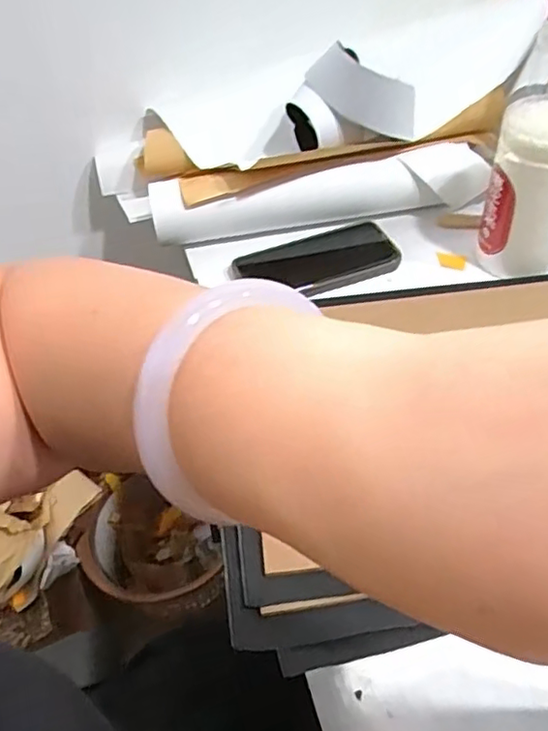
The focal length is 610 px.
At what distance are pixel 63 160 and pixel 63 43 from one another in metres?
0.276

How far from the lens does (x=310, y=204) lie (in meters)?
0.638

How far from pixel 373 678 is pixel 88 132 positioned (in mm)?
681

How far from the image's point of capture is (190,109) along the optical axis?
73.3cm

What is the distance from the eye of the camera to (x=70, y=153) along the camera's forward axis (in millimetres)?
798

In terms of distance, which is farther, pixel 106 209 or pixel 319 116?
pixel 106 209

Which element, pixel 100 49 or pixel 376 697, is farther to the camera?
pixel 100 49

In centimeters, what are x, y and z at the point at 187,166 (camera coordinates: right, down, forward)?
(-10.0, -23.0, 69.8)

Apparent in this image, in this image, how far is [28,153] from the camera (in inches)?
31.24

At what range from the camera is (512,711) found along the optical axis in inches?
13.56

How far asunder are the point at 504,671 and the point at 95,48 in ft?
2.001

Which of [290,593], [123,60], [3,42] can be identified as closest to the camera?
[290,593]

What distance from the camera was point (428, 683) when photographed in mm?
355

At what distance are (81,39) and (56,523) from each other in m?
0.571

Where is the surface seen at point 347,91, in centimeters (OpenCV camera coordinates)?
(7.1, -26.6, 58.8)

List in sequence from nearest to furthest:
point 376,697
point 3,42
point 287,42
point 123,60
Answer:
point 376,697, point 3,42, point 123,60, point 287,42

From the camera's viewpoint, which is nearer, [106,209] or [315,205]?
[315,205]

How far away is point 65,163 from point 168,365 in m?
0.735

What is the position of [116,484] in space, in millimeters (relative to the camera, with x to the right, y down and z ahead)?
(-263, 199, 1012)

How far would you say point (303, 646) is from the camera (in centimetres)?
37.5

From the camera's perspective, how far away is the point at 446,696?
350 millimetres

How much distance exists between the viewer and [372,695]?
0.355m

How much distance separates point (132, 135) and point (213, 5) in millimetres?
228
